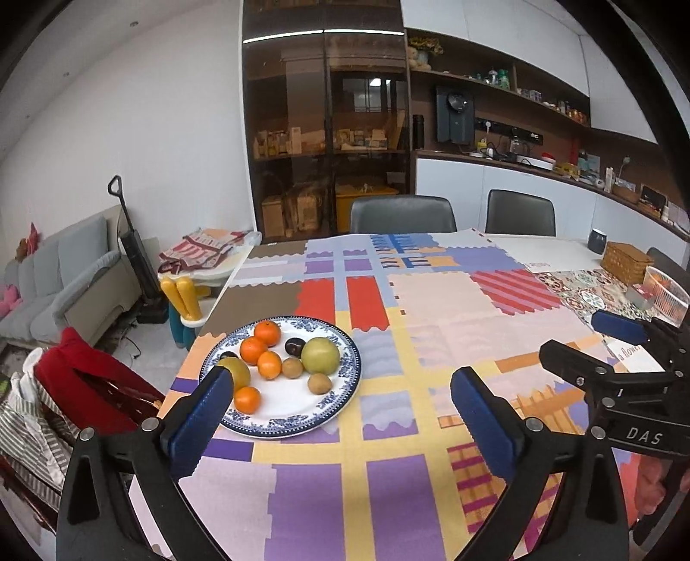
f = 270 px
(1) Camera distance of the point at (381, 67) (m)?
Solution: 0.983 m
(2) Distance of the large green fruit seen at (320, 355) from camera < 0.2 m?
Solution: no
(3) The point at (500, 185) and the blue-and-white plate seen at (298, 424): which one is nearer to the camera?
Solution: the blue-and-white plate seen at (298, 424)
